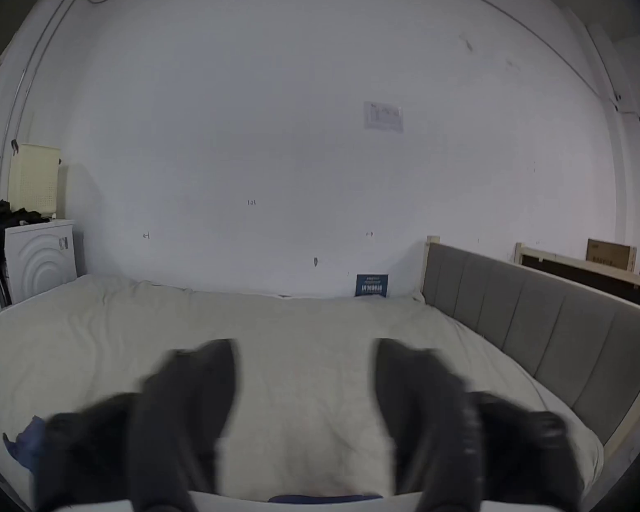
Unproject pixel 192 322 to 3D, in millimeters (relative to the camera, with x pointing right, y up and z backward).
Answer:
(-467, -251, -757)

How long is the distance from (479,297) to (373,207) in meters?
0.676

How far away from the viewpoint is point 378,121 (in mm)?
1078

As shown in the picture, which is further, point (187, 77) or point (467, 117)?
point (467, 117)

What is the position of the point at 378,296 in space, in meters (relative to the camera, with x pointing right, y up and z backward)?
(0.303, -0.216, -1.191)

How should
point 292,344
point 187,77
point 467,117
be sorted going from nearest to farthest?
point 292,344, point 187,77, point 467,117

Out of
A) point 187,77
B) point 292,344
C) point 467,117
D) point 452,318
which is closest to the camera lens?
point 292,344

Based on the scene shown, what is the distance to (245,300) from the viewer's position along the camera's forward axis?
1.040 m

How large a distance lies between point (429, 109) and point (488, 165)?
1.729 ft

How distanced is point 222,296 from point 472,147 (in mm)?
1648

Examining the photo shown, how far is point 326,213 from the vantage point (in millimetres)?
1146

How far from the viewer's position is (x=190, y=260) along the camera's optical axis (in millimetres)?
1124

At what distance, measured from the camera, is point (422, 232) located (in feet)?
3.954

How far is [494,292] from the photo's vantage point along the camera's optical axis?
62.9cm

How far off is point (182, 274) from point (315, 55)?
143.0cm

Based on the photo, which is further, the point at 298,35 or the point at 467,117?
the point at 467,117

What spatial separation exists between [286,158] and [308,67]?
1.815 ft

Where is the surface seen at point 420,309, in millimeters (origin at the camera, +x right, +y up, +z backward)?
(454, -247, -984)

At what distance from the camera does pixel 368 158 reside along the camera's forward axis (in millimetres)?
1112

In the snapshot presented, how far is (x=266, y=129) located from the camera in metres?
1.042

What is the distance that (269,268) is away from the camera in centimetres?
116.8

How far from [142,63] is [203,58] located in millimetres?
489
